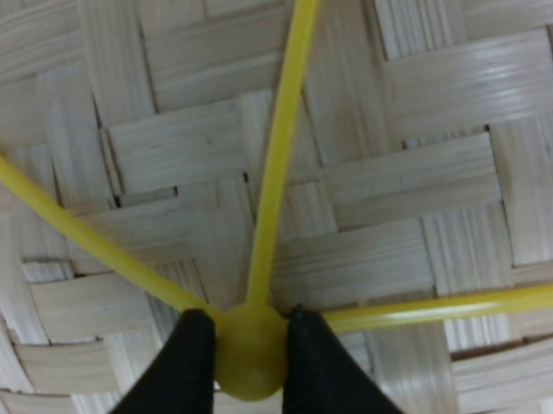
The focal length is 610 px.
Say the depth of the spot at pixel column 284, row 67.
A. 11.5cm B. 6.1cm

A

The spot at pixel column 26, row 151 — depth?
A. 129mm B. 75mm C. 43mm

A

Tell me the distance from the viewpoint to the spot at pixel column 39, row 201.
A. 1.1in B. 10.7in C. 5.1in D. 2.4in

C

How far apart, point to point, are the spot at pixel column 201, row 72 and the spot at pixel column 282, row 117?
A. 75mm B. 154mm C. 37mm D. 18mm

D

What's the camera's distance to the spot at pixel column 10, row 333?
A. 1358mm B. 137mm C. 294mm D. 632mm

B

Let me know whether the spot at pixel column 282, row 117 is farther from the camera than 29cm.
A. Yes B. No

B

